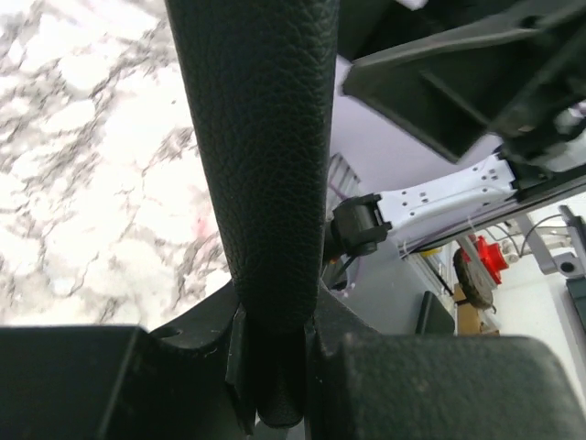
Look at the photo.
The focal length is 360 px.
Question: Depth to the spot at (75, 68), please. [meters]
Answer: Close to 0.43 m.

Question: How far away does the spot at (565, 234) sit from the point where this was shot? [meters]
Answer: That's 0.75 m.

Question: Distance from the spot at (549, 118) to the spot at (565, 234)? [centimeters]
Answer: Roughly 64 cm.

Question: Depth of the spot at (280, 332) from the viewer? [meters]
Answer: It's roughly 0.07 m from the lens.

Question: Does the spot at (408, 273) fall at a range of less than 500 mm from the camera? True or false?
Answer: false

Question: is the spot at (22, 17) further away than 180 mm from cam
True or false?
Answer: true

